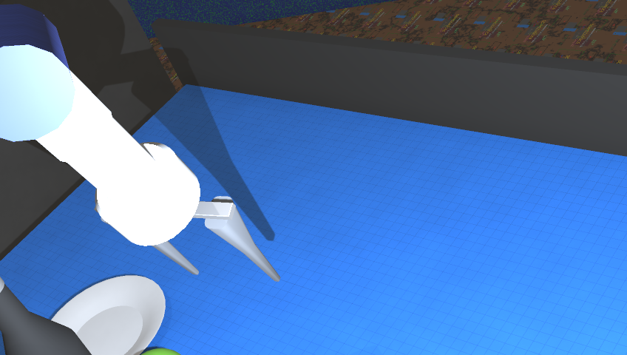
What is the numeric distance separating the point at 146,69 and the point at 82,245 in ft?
1.346

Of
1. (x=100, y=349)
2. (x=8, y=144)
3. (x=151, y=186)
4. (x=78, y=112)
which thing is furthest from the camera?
(x=8, y=144)

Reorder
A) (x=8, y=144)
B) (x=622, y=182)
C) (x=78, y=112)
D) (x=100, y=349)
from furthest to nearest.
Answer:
(x=8, y=144)
(x=100, y=349)
(x=622, y=182)
(x=78, y=112)

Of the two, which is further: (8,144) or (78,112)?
(8,144)

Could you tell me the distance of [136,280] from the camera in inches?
50.34

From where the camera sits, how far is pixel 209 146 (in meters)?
1.501

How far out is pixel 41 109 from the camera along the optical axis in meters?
0.549

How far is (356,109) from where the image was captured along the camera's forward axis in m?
1.423

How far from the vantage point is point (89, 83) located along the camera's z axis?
1617mm

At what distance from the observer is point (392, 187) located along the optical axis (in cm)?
126.6

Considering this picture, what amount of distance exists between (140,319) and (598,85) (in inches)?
25.12

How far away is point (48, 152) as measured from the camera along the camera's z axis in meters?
1.581

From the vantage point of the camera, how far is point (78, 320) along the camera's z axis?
1275 mm

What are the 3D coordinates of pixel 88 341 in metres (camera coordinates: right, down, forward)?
(-0.292, 0.213, 1.242)

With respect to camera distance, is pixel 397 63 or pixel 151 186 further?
pixel 397 63

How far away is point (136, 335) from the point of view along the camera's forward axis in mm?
1218

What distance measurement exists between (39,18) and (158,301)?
2.313 ft

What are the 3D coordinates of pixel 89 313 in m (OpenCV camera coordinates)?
(-0.299, 0.182, 1.280)

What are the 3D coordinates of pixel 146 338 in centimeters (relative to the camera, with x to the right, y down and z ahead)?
(-20.7, 20.0, 119.0)

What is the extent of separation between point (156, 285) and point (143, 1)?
2613 millimetres

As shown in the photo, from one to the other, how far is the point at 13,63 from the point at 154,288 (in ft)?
2.472

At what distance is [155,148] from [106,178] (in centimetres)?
6.0
